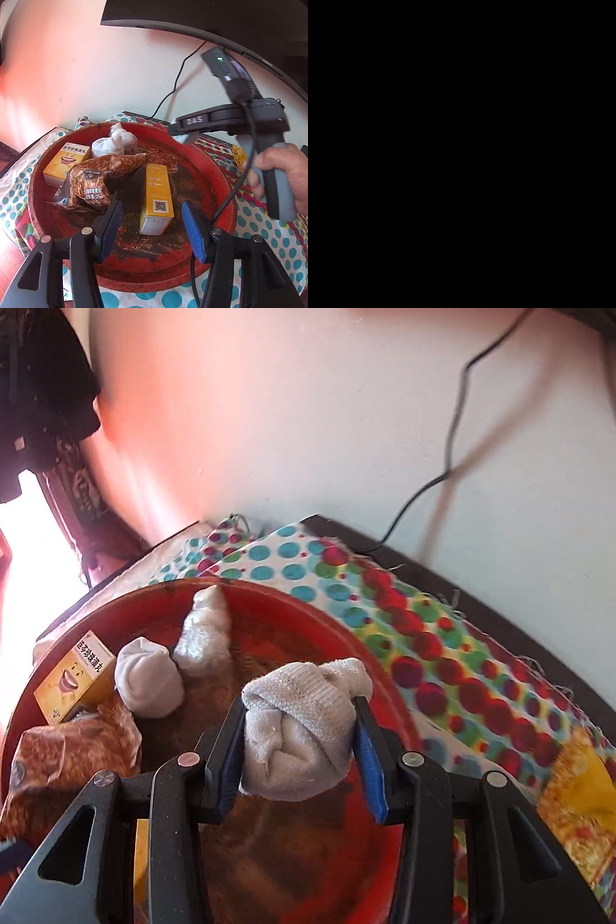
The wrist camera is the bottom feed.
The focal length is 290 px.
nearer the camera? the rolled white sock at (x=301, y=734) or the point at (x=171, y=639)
rolled white sock at (x=301, y=734)
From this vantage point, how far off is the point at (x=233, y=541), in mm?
429
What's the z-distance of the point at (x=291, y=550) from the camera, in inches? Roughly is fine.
13
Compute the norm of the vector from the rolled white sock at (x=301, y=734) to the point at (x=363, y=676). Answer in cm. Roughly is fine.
4
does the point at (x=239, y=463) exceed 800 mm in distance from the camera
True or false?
False.
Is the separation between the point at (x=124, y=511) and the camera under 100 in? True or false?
True.
